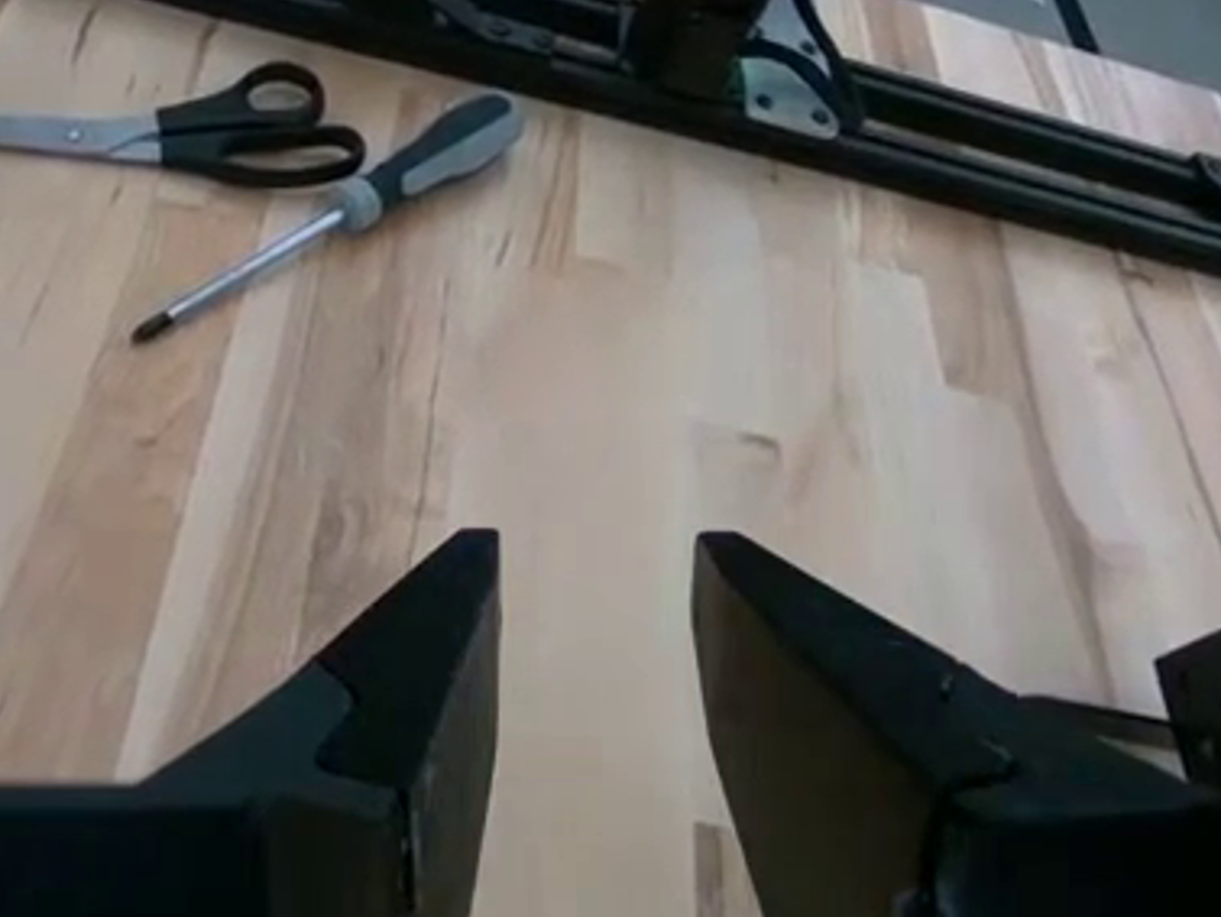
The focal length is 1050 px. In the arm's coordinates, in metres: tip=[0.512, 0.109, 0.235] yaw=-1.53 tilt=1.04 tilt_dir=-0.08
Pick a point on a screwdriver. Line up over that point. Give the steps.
Screwdriver: at (338, 208)
Where the gripper would land: below the picture
Error right in the picture: about -0.037 m
Error up in the picture: about 0.267 m
Picture right, in the arm's axes = (cos(yaw), sin(yaw)) = (cos(-1.53), sin(-1.53)) = (0.041, -0.999)
Picture up, in the arm's axes = (-sin(yaw), cos(yaw)) = (0.999, 0.041)
Move = error right * picture right + error up * picture up = -0.037 * (0.041, -0.999) + 0.267 * (0.999, 0.041) = (0.265, 0.048) m
Target = tip + move = (0.512, 0.109) + (0.265, 0.048) = (0.777, 0.157) m
Distance to move = sqrt(0.265^2 + 0.048^2) = 0.269 m
Already lined up (within 0.02 m)? 0.269 >= 0.02, so no
